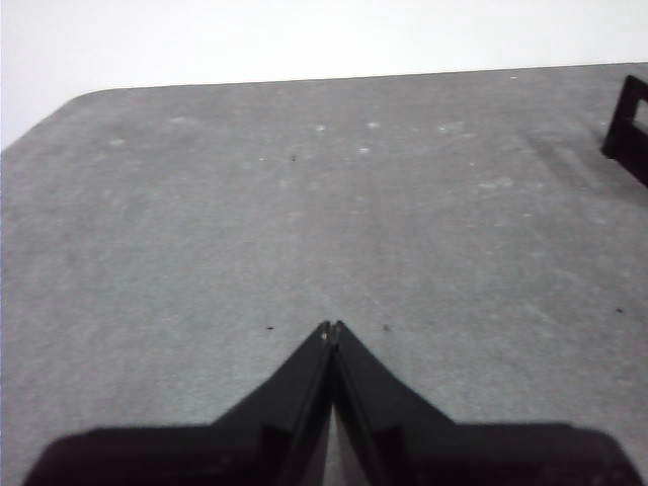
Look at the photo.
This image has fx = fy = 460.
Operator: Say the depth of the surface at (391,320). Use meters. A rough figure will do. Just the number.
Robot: 0.30
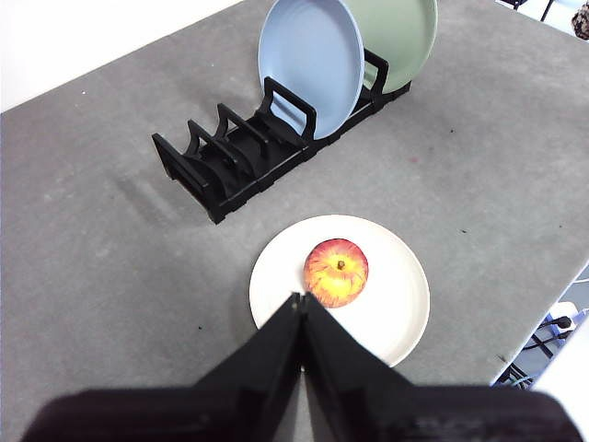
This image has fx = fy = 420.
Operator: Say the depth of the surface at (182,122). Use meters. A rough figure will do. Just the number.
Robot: 0.68
